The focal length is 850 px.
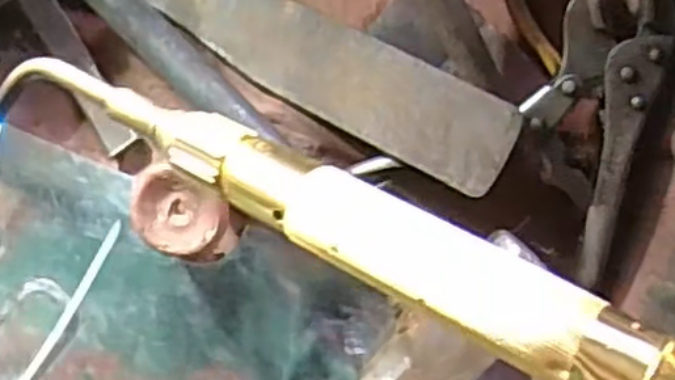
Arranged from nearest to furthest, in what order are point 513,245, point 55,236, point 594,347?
point 594,347
point 513,245
point 55,236

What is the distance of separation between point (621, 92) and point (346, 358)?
23.6 centimetres

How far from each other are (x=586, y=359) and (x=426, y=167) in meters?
0.274

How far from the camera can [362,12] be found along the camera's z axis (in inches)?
20.62

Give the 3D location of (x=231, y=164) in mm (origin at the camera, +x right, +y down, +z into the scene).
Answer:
(-36, -9, 288)

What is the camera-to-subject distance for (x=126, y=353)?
556 mm

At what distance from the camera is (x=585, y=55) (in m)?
0.492

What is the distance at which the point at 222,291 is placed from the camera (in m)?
0.541

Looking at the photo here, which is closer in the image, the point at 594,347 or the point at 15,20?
the point at 594,347

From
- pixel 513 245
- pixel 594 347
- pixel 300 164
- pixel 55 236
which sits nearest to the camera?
pixel 594 347

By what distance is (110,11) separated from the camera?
0.494 metres

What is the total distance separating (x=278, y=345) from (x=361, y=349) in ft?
0.173

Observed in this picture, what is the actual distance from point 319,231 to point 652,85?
0.303 m

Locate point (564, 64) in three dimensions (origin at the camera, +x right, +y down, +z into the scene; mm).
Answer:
(135, -74, 498)

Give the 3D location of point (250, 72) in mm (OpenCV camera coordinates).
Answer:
(-52, -71, 515)

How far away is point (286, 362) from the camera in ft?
1.804

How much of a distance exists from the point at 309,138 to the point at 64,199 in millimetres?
162

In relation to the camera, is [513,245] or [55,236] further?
[55,236]

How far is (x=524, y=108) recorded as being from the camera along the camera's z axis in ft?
1.642

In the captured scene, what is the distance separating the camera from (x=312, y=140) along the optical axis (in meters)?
0.518

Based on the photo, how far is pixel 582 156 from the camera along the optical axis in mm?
533

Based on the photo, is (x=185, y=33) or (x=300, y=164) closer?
(x=300, y=164)

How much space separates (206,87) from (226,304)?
0.141 metres
